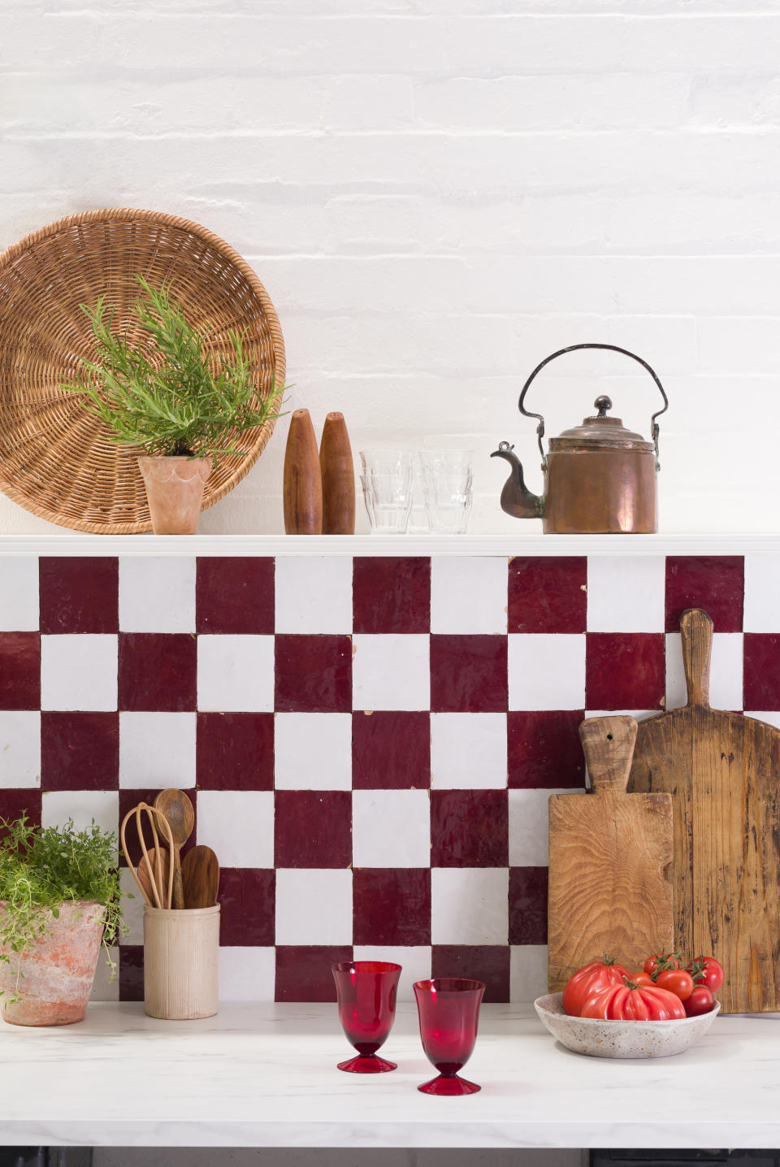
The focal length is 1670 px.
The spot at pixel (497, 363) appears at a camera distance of 2.250 m.
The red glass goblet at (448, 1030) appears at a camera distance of 1.897 m.
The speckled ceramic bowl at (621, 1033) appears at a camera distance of 1.978 m.
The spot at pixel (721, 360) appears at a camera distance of 2.249 m.
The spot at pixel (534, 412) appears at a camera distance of 2.247 m.
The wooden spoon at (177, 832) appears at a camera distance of 2.214 m.
